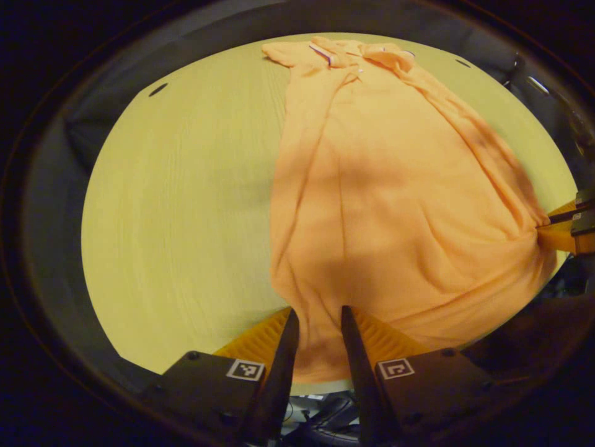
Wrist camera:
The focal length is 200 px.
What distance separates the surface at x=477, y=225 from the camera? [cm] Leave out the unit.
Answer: 13.3
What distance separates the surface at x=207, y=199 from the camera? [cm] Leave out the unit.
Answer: 17.9
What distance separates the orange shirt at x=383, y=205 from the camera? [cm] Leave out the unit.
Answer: 15.2
